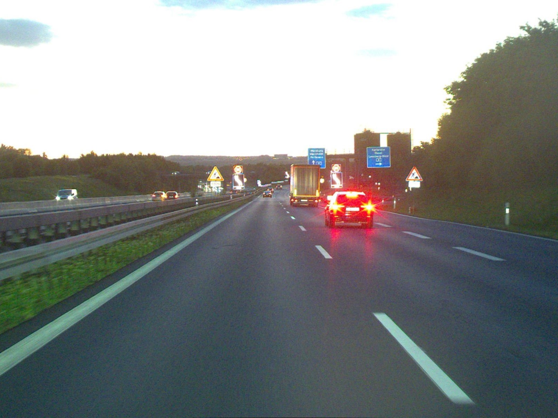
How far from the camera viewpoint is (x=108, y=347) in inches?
448

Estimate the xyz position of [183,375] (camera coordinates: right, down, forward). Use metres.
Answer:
(-0.78, 1.36, 9.81)

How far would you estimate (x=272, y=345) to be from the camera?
11.7m

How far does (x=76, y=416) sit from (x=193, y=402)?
3.05 ft

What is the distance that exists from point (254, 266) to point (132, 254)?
12.0 feet

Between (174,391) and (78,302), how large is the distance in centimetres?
718

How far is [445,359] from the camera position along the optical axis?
10.7m

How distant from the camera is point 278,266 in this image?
2335cm

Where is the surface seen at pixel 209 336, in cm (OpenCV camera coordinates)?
(-72, 130, 1232)

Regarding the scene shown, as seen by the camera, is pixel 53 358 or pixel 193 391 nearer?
pixel 193 391

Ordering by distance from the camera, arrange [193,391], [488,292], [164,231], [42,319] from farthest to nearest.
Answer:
[164,231], [488,292], [42,319], [193,391]

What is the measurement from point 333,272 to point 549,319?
7.84m

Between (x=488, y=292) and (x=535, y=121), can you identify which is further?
(x=535, y=121)

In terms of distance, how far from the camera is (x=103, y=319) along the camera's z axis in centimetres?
1398

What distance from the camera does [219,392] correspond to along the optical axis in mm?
9001

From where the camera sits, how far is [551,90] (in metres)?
66.6

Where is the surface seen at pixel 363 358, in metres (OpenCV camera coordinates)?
(0.76, 1.34, 10.74)

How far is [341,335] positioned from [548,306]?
14.9ft

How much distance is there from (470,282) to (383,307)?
432 centimetres

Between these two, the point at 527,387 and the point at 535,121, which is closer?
the point at 527,387

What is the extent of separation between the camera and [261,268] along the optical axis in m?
23.0

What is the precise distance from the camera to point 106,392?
8970 millimetres

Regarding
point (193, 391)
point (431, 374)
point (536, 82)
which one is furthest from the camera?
point (536, 82)
